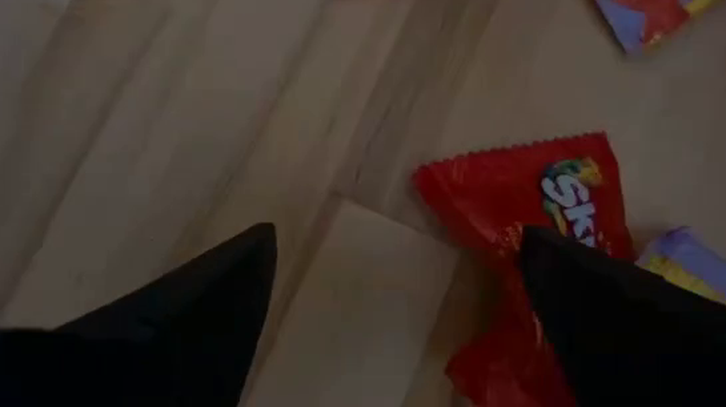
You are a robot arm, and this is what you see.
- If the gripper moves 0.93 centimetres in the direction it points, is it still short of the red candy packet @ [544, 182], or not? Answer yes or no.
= yes
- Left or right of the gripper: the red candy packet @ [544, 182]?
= right
